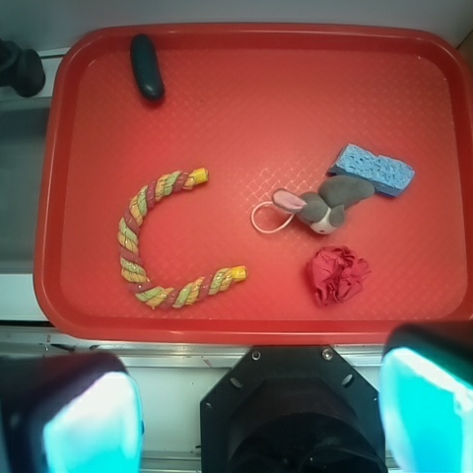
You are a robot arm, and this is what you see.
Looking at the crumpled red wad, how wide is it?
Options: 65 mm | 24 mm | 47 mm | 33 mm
47 mm
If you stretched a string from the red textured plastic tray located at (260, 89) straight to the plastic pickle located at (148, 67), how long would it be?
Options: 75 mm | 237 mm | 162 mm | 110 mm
110 mm
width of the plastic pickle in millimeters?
25 mm
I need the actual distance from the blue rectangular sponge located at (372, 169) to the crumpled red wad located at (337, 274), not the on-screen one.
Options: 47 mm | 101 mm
101 mm
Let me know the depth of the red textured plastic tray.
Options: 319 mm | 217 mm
319 mm
